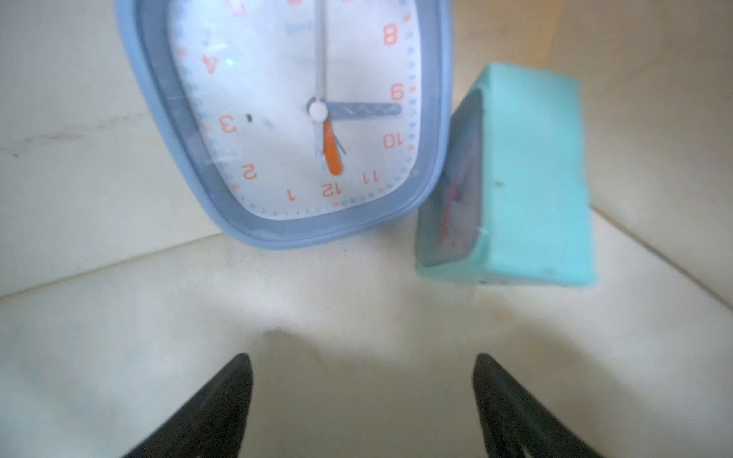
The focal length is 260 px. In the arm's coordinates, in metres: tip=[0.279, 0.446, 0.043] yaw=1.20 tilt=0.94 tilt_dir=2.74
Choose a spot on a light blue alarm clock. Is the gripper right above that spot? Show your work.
Light blue alarm clock: at (299, 94)
Going straight down, the gripper lands at: (362, 369)
Error right in the picture ≈ -0.026 m
Error up in the picture ≈ 0.078 m
Picture right, in the arm's axes = (cos(yaw), sin(yaw)) = (cos(1.20), sin(1.20)) = (0.362, 0.932)
Picture up, in the arm's axes = (-sin(yaw), cos(yaw)) = (-0.932, 0.362)
Move = error right × picture right + error up × picture up = -0.026 × (0.362, 0.932) + 0.078 × (-0.932, 0.362) = (-0.082, 0.004) m
Target = tip + move = (0.279, 0.446) + (-0.082, 0.004) = (0.197, 0.450) m
Length of the move = √((-0.082)² + 0.004²) = 0.082 m
Lined up (within 0.02 m)? 0.082 ≥ 0.02, so no
